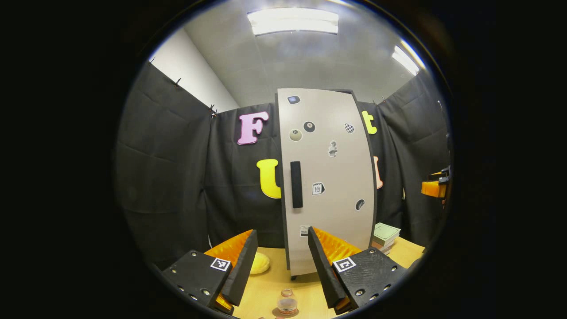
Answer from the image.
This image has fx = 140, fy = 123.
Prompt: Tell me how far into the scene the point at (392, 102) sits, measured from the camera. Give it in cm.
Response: 111.7 cm.

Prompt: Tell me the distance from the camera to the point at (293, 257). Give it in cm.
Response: 44.9 cm.

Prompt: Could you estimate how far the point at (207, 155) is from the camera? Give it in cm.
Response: 121.3 cm.

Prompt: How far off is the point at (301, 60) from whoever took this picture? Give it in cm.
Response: 167.4 cm.

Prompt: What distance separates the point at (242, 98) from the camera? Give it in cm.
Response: 278.7 cm.

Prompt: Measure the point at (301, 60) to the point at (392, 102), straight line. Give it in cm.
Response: 153.4 cm.

